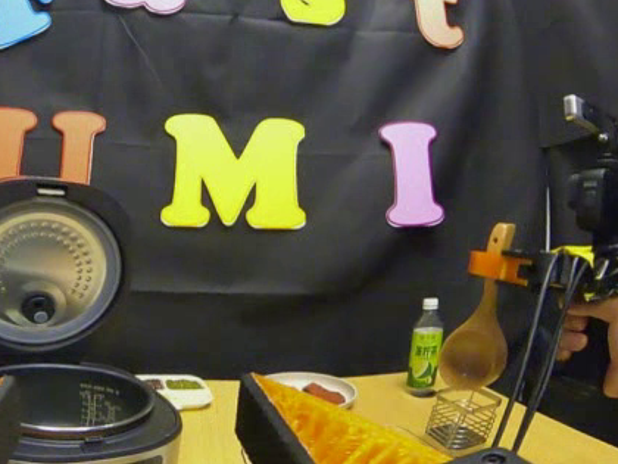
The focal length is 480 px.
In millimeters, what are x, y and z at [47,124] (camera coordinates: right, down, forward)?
(-608, -288, 955)

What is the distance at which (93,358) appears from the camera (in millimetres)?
991

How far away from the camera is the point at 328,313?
3.898ft

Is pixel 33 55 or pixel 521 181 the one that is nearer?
pixel 33 55

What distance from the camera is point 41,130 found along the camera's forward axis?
0.947m

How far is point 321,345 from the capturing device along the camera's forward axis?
3.887 ft

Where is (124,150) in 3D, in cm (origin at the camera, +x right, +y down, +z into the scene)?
(-43.5, -21.9, 103.8)

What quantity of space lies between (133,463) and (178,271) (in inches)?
30.27

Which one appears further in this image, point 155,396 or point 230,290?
point 230,290

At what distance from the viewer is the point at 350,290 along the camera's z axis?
1200mm

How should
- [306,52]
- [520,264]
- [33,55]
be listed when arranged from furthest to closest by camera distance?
1. [306,52]
2. [33,55]
3. [520,264]

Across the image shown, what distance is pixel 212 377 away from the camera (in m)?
1.101

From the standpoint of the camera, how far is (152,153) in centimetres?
106.5

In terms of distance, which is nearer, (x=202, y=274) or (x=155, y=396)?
(x=155, y=396)

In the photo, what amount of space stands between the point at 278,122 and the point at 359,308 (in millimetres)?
577

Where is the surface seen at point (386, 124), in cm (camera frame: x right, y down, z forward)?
(22.1, -31.7, 123.7)

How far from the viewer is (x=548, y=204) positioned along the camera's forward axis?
128.9 cm

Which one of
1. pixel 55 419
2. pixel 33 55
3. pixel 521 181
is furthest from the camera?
pixel 521 181

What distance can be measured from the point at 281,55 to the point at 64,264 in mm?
901

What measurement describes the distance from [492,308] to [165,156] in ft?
2.812

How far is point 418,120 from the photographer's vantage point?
4.085ft

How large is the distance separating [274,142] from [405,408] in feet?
2.530

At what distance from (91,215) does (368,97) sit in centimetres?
92.4
